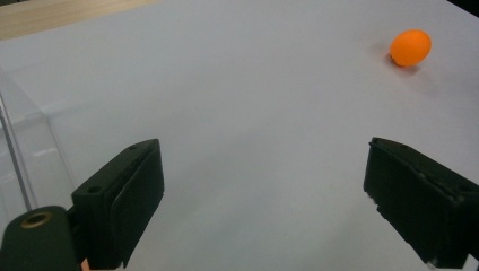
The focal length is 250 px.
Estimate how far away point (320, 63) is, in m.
0.283
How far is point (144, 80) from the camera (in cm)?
24.1
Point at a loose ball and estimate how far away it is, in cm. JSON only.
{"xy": [410, 47], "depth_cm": 27.0}
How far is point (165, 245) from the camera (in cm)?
16.8
